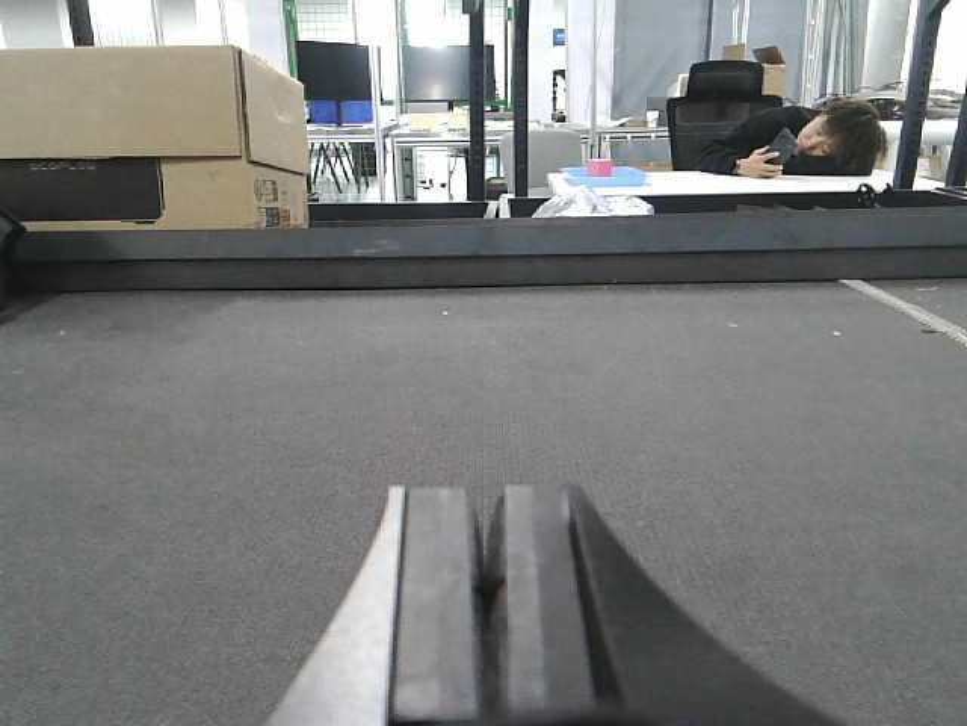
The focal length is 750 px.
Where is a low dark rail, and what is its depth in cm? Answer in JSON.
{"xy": [484, 251], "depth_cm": 89.0}
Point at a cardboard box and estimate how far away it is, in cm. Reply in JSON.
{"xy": [145, 136], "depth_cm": 88.8}
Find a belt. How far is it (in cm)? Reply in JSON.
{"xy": [454, 378], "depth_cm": 62.3}
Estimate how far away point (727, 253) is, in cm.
88.8
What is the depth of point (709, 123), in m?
2.77
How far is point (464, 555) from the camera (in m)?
0.09
